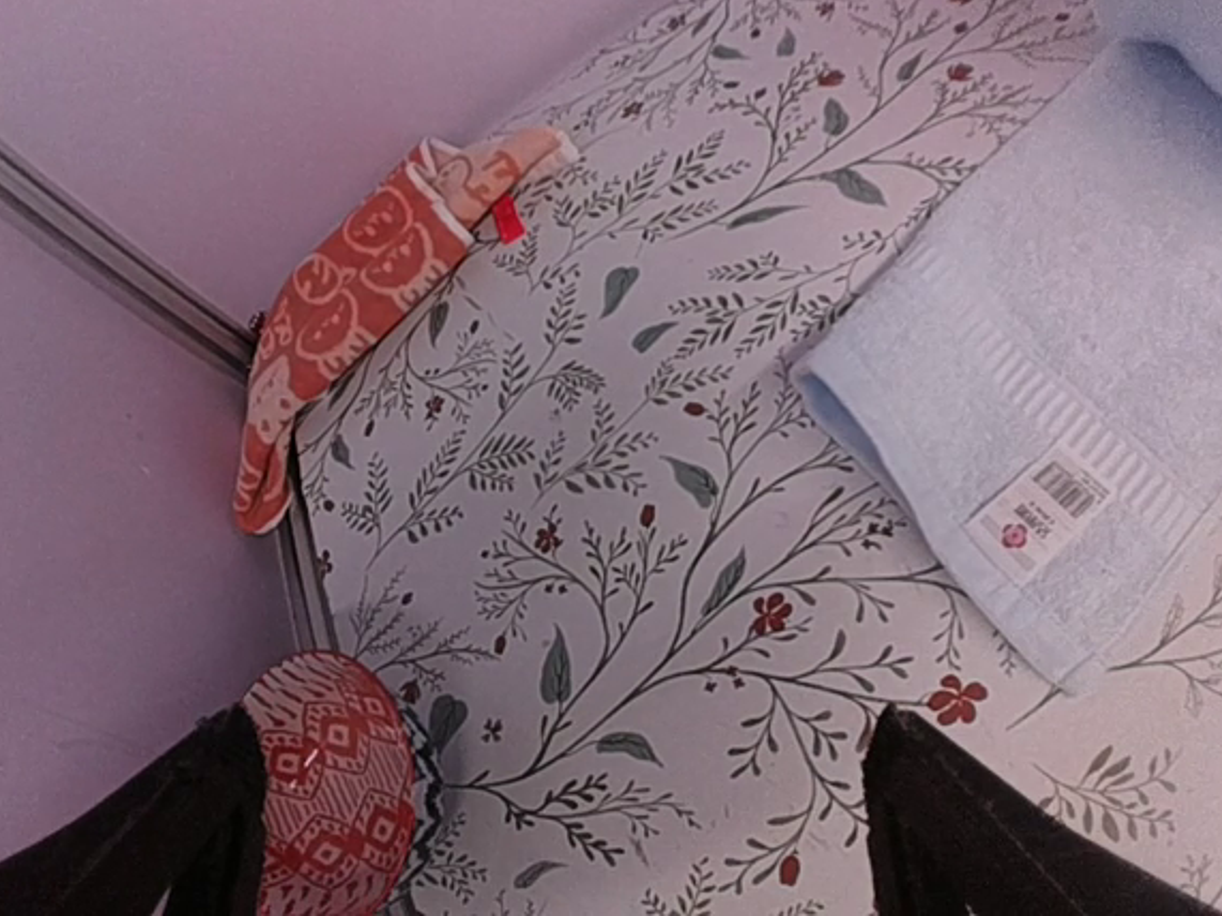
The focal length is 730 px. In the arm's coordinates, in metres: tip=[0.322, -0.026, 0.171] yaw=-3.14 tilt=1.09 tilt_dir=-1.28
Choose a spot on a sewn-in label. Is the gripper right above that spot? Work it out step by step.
Sewn-in label: pixel (1043, 510)
Going straight down, the gripper lands at: (795, 776)
Offset right in the image ≈ 0.101 m
Offset up in the image ≈ 0.076 m
Image right, in the arm's axes = (cos(yaw), sin(yaw)) = (cos(-3.14), sin(-3.14)) = (-1.000, -0.002)
Image up, in the arm's axes = (-sin(yaw), cos(yaw)) = (0.002, -1.000)
Move = offset right × image right + offset up × image up = 0.101 × (-1.000, -0.002) + 0.076 × (0.002, -1.000) = (-0.101, -0.076) m
Target = tip + move = (0.322, -0.026) + (-0.101, -0.076) = (0.221, -0.102) m
Distance to move = √((-0.101)² + (-0.076)²) = 0.126 m
Lined up (within 0.02 m)? 0.126 ≥ 0.02, so no
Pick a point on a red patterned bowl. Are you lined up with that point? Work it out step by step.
Red patterned bowl: pixel (334, 735)
Going straight down, the gripper lands at: (795, 776)
Offset right in the image ≈ -0.146 m
Offset up in the image ≈ 0.016 m
Image right, in the arm's axes = (cos(yaw), sin(yaw)) = (cos(-3.14), sin(-3.14)) = (-1.000, -0.002)
Image up, in the arm's axes = (-sin(yaw), cos(yaw)) = (0.002, -1.000)
Move = offset right × image right + offset up × image up = -0.146 × (-1.000, -0.002) + 0.016 × (0.002, -1.000) = (0.146, -0.016) m
Target = tip + move = (0.322, -0.026) + (0.146, -0.016) = (0.468, -0.042) m
Distance to move = √(0.146² + (-0.016)²) = 0.147 m
Lined up (within 0.02 m)? 0.147 ≥ 0.02, so no
